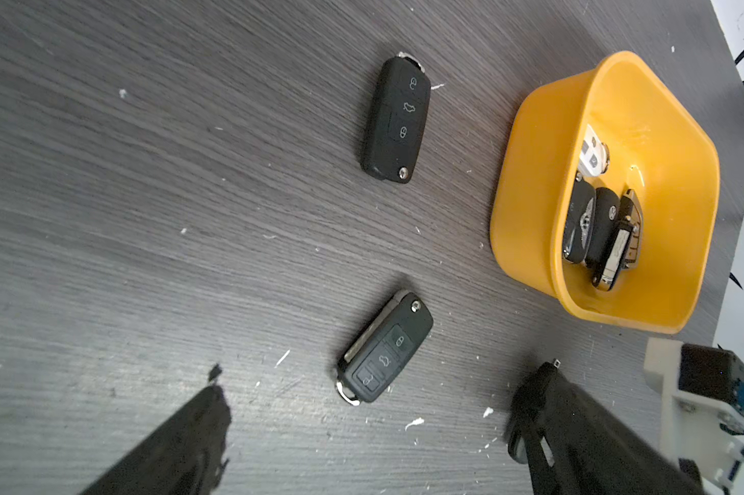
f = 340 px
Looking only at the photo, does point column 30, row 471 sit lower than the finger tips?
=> Yes
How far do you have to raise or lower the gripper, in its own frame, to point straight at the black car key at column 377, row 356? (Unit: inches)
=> 2.7 in down
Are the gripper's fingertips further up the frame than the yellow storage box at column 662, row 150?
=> No
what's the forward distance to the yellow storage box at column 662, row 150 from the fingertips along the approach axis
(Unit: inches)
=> Roughly 9.7 in
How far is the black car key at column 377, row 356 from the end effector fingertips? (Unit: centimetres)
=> Roughly 10.5 cm
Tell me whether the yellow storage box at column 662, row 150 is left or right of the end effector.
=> Right
